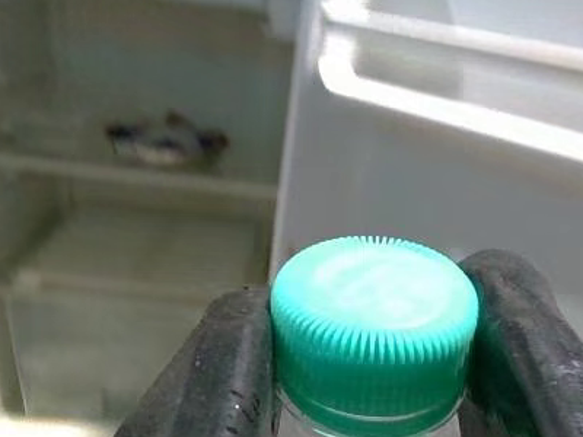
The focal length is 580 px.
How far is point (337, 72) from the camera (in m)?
0.429
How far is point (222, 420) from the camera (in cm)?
6.3
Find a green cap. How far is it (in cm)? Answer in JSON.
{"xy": [373, 313], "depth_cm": 7.9}
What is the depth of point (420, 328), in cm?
7.7
